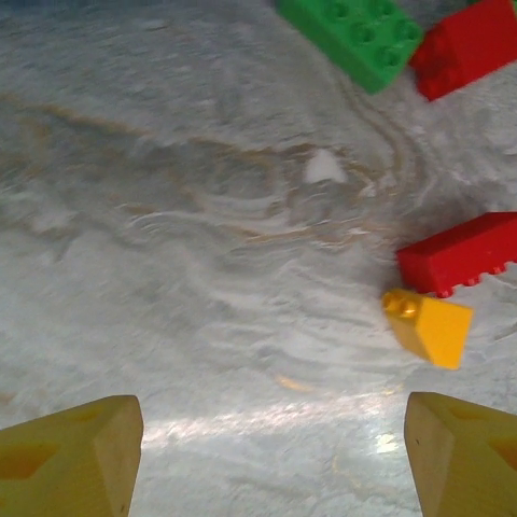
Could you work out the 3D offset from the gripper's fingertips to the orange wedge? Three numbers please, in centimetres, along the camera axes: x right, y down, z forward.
(7.7, -0.2, 10.8)
